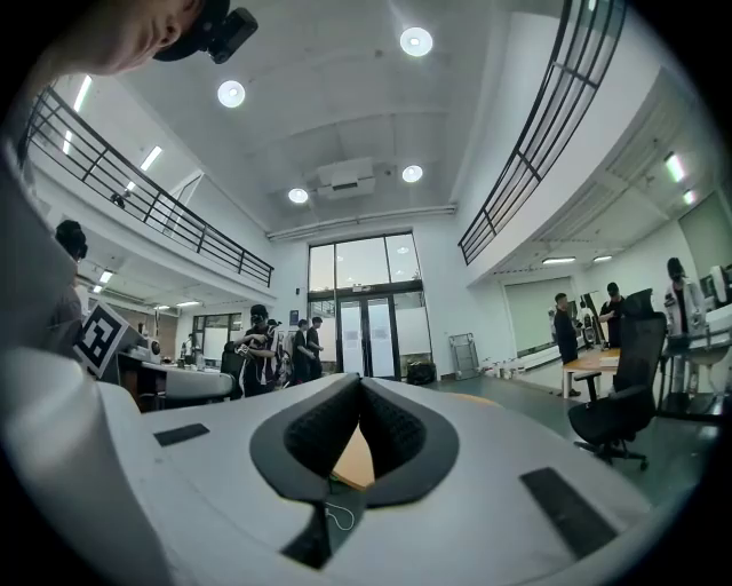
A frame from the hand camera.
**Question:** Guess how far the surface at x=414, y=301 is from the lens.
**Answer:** The surface at x=414, y=301 sits about 4.59 m away.

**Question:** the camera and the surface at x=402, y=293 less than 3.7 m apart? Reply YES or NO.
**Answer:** NO

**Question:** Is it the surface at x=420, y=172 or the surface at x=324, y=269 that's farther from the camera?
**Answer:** The surface at x=324, y=269 sits farther back.

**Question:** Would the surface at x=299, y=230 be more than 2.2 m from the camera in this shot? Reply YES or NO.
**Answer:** YES

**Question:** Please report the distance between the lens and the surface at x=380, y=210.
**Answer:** The camera is 4.93 m from the surface at x=380, y=210.

